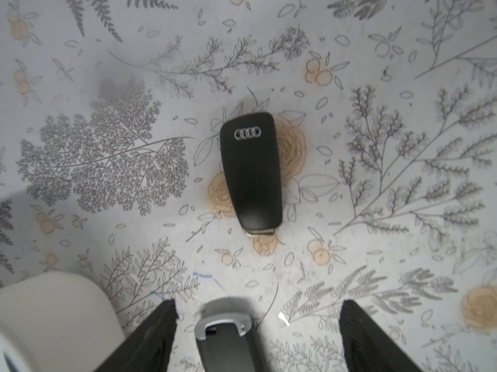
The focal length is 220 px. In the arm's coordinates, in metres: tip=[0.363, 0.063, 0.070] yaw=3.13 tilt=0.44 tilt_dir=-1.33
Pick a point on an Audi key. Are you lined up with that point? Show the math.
Audi key: pixel (250, 173)
Where the gripper would land: (268, 262)
Gap right in the picture: about -0.010 m
Gap up in the picture: about 0.056 m
Picture right, in the arm's axes = (cos(yaw), sin(yaw)) = (cos(3.13), sin(3.13)) = (-1.000, 0.012)
Picture up, in the arm's axes = (-sin(yaw), cos(yaw)) = (-0.012, -1.000)
Move = gap right * picture right + gap up * picture up = -0.010 * (-1.000, 0.012) + 0.056 * (-0.012, -1.000) = (0.009, -0.056) m
New position = tip + move = (0.363, 0.063) + (0.009, -0.056) = (0.372, 0.007) m
Distance to move = sqrt(0.009^2 + (-0.056)^2) = 0.057 m
Lined up (within 0.02 m)? 0.057 >= 0.02, so no
